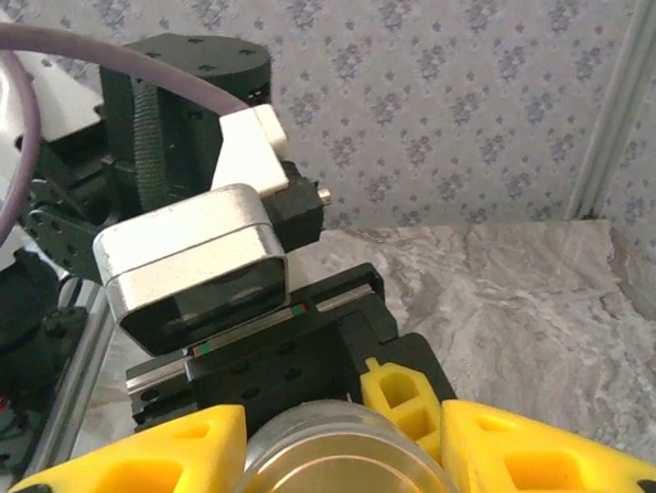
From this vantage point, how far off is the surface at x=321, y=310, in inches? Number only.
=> 7.1
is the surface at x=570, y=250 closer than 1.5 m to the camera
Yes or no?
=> yes
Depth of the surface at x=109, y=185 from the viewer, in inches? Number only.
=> 9.2
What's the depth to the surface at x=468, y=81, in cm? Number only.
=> 69.6
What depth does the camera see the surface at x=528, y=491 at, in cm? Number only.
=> 6.1
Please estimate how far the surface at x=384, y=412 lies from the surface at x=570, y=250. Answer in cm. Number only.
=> 65.0
